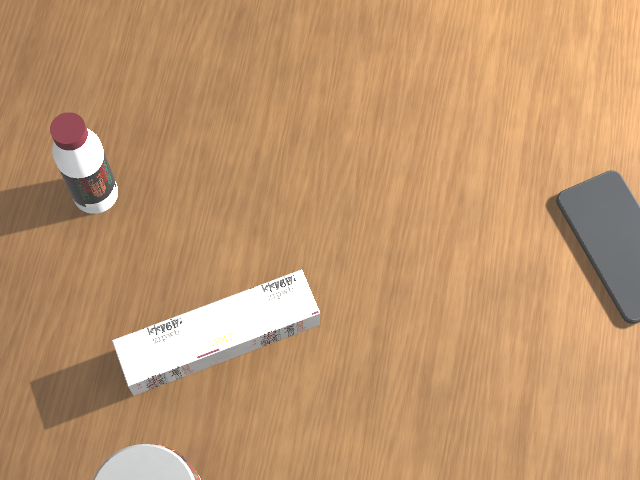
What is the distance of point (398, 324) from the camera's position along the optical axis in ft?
3.549

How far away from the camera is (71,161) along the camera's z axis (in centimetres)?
102.0

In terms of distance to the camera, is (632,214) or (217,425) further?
(632,214)

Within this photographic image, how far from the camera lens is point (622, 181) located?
1.126 m

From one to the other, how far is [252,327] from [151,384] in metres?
0.103

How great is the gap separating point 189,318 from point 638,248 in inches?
16.64

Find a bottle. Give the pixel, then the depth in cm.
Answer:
[83,164], 102.6 cm

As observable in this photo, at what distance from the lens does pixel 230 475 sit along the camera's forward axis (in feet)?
3.382

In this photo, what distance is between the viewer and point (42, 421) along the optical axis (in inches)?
41.23

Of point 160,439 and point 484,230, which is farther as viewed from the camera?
point 484,230

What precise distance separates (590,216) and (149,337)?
0.427 meters

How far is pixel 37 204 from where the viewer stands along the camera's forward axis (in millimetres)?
1123

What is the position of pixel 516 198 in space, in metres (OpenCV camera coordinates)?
(0.189, -0.040, 1.128)

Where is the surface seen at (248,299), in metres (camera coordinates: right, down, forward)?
(-0.064, 0.053, 1.051)

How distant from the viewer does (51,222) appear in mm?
1116

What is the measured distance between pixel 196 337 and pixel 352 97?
0.297m

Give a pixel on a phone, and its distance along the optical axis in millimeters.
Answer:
(608,235), 1106 millimeters

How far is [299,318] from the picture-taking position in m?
1.045

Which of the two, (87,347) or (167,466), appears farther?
(87,347)
